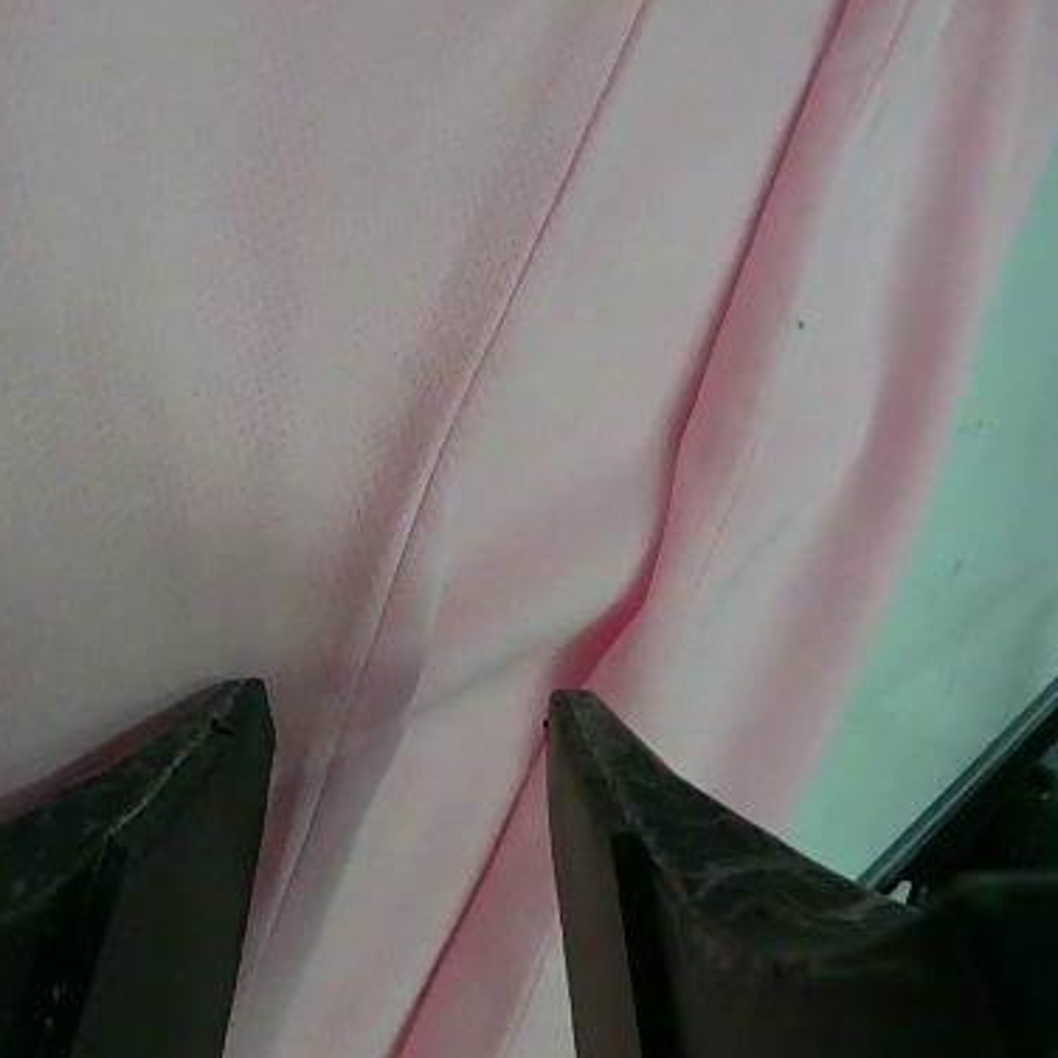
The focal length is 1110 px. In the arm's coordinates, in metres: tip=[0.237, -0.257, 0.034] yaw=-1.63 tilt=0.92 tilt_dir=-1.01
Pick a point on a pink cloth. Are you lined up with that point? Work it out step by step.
Pink cloth: at (415, 310)
Going straight down, the gripper lands at: (332, 678)
Error right in the image ≈ 0.018 m
Error up in the image ≈ 0.049 m
Image right, in the arm's axes = (cos(yaw), sin(yaw)) = (cos(-1.63), sin(-1.63)) = (-0.059, -0.998)
Image up, in the arm's axes = (-sin(yaw), cos(yaw)) = (0.998, -0.059)
Move = error right * image right + error up * image up = 0.018 * (-0.059, -0.998) + 0.049 * (0.998, -0.059) = (0.048, -0.021) m
Target = tip + move = (0.237, -0.257) + (0.048, -0.021) = (0.285, -0.278) m
Distance to move = sqrt(0.048^2 + (-0.021)^2) = 0.052 m
Lined up (within 0.02 m)? 0.052 >= 0.02, so no
